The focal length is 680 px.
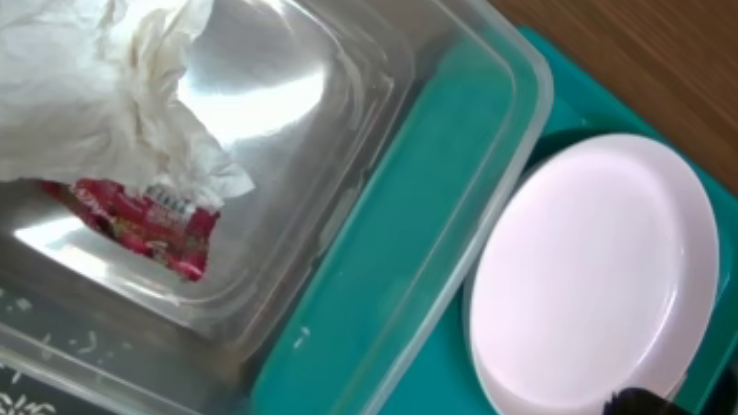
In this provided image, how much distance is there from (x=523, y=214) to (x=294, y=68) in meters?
0.162

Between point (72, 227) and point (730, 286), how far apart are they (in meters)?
0.429

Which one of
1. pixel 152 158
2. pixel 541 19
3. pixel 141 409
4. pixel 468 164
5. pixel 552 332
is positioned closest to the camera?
pixel 141 409

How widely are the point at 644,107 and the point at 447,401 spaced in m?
0.217

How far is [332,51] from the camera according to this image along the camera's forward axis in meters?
0.329

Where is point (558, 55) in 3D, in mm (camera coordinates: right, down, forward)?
(103, -84, 387)

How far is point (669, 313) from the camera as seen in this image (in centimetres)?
47.2

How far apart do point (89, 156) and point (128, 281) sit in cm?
8.7

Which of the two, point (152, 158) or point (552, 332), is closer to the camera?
point (152, 158)

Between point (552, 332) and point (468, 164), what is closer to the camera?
point (468, 164)

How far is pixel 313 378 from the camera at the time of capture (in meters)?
0.359

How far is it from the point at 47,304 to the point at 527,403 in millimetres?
285

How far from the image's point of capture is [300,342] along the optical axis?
0.356 m

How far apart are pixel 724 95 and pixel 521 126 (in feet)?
0.884

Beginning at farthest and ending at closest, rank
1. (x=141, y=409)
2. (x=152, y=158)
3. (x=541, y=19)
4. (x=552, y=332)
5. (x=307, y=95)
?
(x=552, y=332)
(x=541, y=19)
(x=307, y=95)
(x=152, y=158)
(x=141, y=409)

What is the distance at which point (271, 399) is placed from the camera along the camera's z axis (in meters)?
0.353

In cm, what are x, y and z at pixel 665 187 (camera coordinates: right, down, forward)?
(17.8, -1.3, 44.0)

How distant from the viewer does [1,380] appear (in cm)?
29.0

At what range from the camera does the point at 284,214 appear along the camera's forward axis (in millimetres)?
337

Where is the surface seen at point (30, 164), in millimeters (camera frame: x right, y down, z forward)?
(-121, -15, 230)

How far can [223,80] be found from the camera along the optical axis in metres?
0.309

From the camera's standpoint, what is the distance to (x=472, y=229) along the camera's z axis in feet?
0.871
